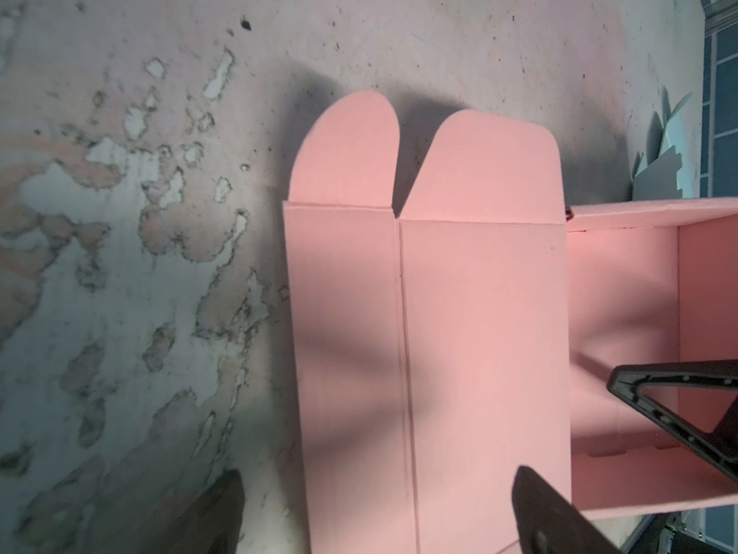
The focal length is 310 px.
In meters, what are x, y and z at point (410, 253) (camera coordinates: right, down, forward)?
(0.016, -0.007, 0.116)

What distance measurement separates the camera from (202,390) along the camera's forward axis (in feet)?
0.302

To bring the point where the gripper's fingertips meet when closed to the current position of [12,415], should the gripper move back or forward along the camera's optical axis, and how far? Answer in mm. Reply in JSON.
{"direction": "back", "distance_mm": 19}

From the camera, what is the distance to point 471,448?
0.405ft

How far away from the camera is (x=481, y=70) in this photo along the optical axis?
0.179 m

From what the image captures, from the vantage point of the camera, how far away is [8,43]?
77 millimetres

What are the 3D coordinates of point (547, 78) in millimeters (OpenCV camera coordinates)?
(124, -127, 223)

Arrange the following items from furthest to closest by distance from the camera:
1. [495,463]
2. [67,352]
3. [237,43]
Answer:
1. [495,463]
2. [237,43]
3. [67,352]

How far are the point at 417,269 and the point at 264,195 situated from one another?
59mm

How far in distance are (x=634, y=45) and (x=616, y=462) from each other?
1.247 feet

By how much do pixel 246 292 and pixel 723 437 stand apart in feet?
0.829

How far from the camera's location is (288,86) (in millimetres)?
113

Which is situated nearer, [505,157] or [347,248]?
[347,248]

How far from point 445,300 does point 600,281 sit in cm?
14.8

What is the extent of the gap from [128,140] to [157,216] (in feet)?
0.063

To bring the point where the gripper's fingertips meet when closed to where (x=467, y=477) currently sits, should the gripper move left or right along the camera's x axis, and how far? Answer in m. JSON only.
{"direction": "right", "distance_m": 0.040}

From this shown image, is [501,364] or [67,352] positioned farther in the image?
[501,364]

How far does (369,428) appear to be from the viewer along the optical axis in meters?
0.104

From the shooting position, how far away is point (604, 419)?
0.199m

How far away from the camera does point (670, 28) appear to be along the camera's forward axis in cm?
41.8

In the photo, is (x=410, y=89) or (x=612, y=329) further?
(x=612, y=329)

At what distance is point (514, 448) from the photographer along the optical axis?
0.134 m

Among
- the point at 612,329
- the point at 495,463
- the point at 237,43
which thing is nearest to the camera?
the point at 237,43

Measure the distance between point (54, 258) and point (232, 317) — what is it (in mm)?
42

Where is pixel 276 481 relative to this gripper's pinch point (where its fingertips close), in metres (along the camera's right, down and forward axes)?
(-0.033, 0.007, 0.012)

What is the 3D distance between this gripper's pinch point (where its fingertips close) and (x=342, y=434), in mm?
17

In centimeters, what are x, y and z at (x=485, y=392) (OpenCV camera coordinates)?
(5.0, 4.7, 12.8)
